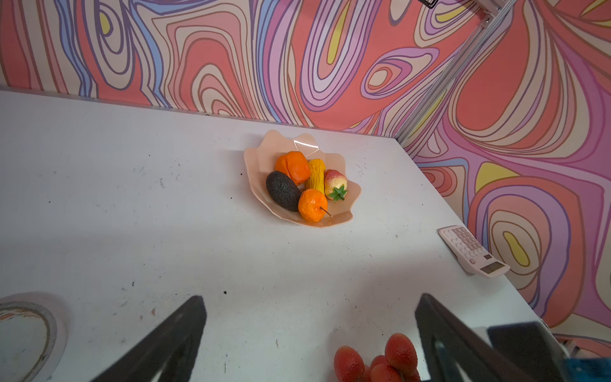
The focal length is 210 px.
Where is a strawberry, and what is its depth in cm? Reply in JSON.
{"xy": [348, 365], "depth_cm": 26.9}
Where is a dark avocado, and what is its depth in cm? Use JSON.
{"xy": [283, 190], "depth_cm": 39.6}
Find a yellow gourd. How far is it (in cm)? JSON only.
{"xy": [315, 182], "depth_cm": 45.5}
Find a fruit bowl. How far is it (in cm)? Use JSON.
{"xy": [262, 157], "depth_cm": 45.8}
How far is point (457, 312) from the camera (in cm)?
44.8
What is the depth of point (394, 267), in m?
0.46
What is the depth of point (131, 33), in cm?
41.6
